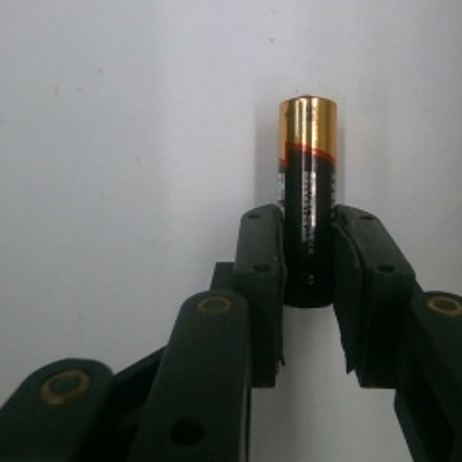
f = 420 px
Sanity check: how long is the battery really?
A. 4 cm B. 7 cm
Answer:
A
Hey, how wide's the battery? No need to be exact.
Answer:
1 cm
